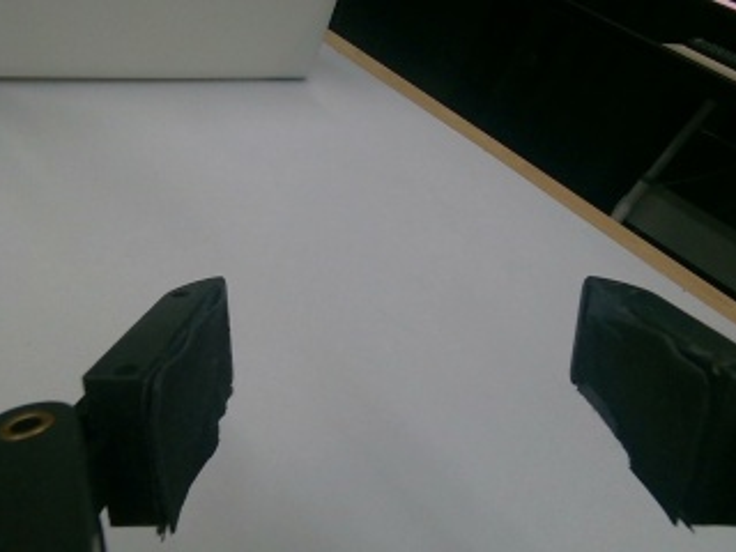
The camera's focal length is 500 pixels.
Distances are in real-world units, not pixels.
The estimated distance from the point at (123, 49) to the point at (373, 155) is 18.0 cm.
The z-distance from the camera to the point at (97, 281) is 20.1 cm.
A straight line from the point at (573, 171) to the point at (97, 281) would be 190.1 cm long.
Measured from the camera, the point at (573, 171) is 184.9 cm away.
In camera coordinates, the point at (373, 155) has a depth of 37.5 cm.
